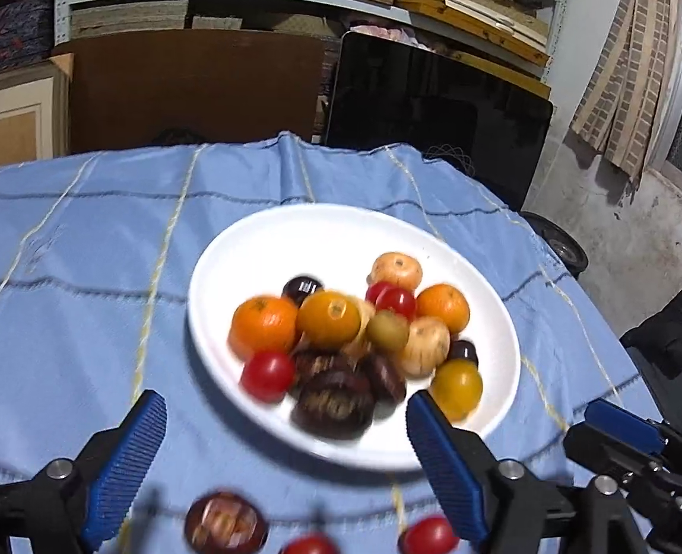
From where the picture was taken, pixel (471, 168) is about 1386 millimetres away.
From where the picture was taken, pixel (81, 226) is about 306 millimetres away.
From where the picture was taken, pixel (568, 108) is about 1313 millimetres away.
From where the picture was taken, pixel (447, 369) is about 228 millimetres away.
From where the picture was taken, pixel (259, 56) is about 1007 millimetres away.
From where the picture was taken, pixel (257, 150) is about 510 millimetres away.
